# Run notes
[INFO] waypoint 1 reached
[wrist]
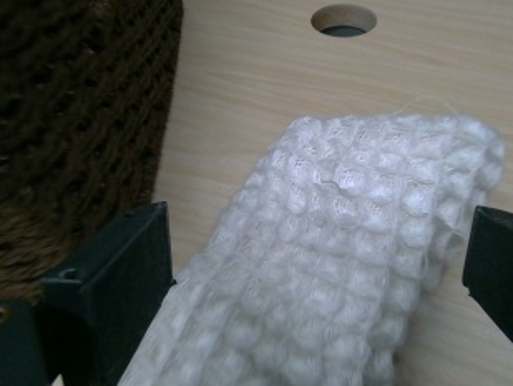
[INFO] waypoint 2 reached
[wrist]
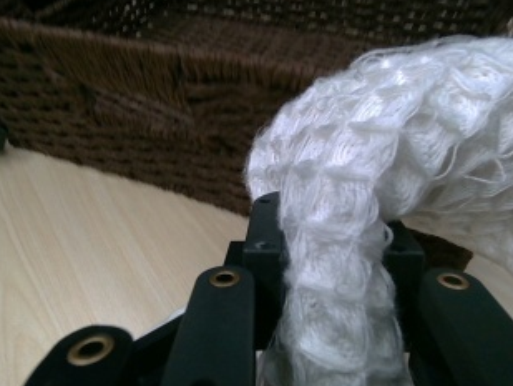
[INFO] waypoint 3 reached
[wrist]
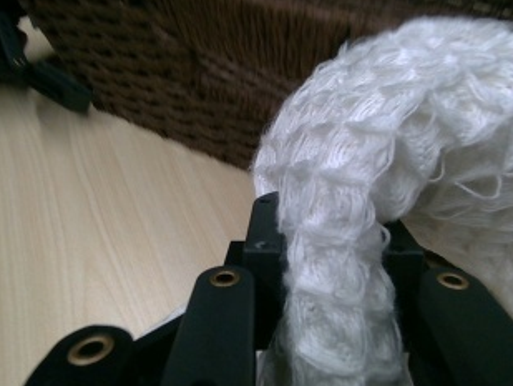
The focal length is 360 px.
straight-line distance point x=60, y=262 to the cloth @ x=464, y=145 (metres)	0.219
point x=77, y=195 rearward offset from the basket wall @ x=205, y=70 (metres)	0.069
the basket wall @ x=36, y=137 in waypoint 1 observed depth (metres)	0.118
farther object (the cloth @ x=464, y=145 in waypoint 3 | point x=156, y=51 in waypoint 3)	point x=156, y=51 in waypoint 3
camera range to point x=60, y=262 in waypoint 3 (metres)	0.217
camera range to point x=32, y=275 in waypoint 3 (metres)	0.214
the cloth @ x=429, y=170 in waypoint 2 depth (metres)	0.073
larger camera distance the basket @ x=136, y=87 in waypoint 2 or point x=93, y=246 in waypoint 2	point x=93, y=246 in waypoint 2
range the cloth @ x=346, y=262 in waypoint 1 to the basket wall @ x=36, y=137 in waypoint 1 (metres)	0.107
